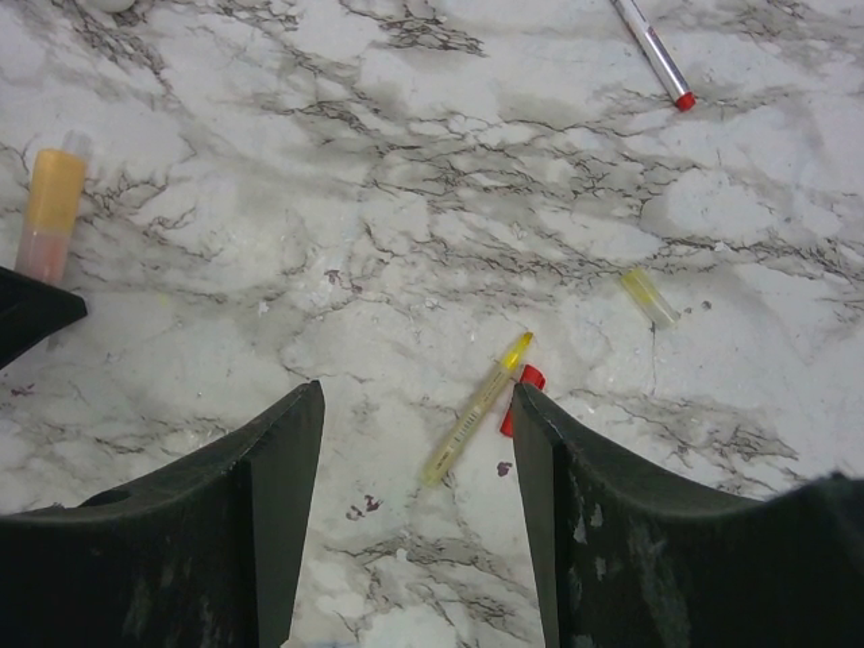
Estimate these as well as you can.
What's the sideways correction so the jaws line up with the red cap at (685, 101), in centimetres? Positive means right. +15.9
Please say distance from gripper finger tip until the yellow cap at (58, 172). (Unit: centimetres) 26.7
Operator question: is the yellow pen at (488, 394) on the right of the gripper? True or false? True
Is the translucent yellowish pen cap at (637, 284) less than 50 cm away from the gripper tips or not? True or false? True
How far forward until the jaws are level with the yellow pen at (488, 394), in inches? 3.4
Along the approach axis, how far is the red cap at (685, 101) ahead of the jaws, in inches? 9.1
